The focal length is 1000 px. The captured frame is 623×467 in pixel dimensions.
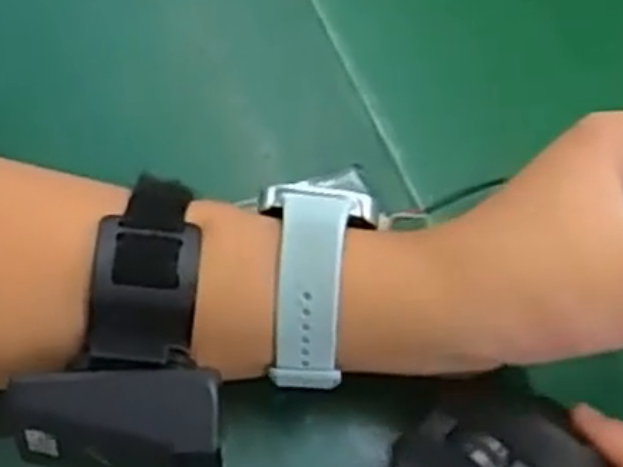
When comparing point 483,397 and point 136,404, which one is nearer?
point 136,404

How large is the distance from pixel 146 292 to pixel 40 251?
3.7 centimetres

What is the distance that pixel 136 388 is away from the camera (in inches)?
12.37

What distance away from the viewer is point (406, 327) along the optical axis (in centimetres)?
34.0

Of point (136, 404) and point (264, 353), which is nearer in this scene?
point (136, 404)

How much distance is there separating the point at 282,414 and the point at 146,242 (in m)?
0.099

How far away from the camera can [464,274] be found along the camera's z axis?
334mm

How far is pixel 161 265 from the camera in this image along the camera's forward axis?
0.323 meters

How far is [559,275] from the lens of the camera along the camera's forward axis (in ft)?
1.074

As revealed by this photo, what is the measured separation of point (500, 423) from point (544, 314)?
4.2 cm

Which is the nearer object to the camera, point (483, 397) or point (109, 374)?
point (109, 374)

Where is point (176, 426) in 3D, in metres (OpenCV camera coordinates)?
(-0.042, 0.060, 0.308)

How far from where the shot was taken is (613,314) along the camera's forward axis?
32.2cm

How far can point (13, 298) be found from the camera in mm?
316

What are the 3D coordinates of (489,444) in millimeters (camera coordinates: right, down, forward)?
(57, 69, 334)

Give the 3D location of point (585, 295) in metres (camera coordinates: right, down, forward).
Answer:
(0.084, 0.020, 0.324)

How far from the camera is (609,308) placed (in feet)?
1.056

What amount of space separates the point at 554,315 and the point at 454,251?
37 mm

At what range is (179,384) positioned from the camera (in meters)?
0.316

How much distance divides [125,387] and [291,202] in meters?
0.084
